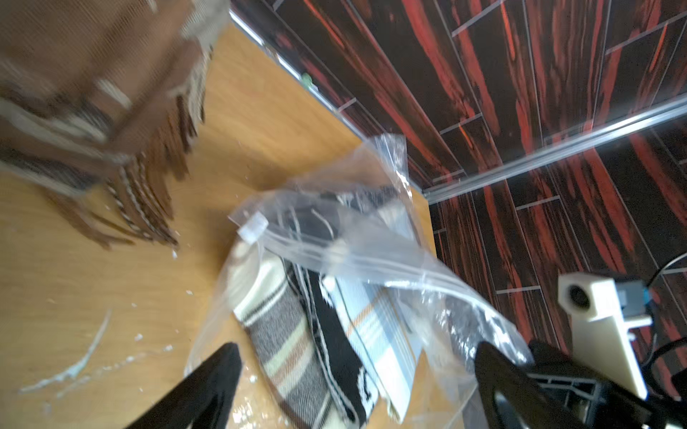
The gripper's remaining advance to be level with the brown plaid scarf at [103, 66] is 4.6 inches.
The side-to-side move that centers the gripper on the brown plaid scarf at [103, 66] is 6.3 inches to the left.
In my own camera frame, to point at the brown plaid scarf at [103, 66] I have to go up.
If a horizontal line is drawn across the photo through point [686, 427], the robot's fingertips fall above it.
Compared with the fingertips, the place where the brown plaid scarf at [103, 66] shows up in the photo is higher.
